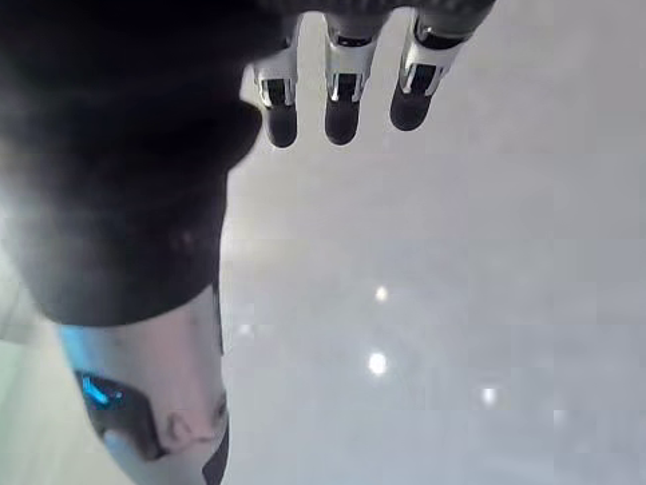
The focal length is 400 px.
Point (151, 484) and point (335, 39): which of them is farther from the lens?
point (335, 39)
